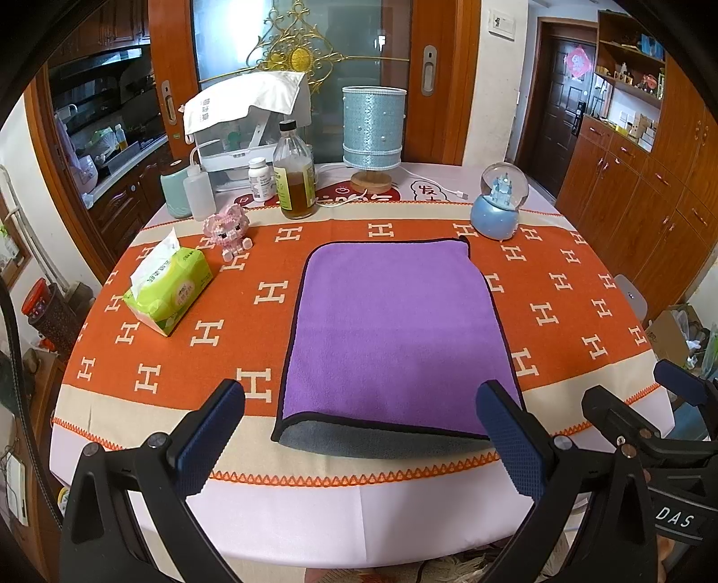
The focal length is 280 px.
**Question:** Find the depth of the spot at column 215, row 441. Tell me briefly.
**Answer:** Estimated at 8.1 cm.

**Question:** What's the depth of the orange H-pattern cloth at column 225, row 313 in this frame? Tell me briefly.
**Answer:** Depth: 37.9 cm.

**Question:** Tell me the distance between the orange H-pattern cloth at column 225, row 313 and the tabletop at column 314, row 507. Tell me briefly.
**Answer:** Close to 29.2 cm.

**Question:** Along the viewing direction, how far away is the spot at column 173, row 360? Tell me briefly.
**Answer:** 32.3 cm or so.

**Question:** Assess if the spot at column 260, row 273 is at a larger distance from the camera than the spot at column 193, row 365.
**Answer:** yes

**Question:** How far away from the viewer does the tabletop at column 314, row 507 sit? Tell me briefly.
**Answer:** 22.2 cm, roughly.

